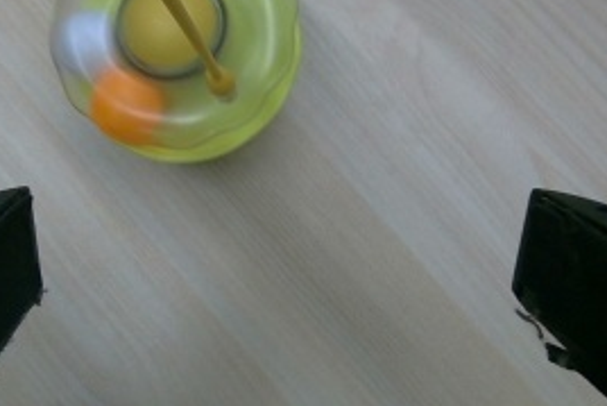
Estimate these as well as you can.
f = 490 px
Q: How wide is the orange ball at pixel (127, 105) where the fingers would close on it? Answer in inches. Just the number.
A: 0.9
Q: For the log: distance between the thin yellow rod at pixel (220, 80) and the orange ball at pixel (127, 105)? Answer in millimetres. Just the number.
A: 32
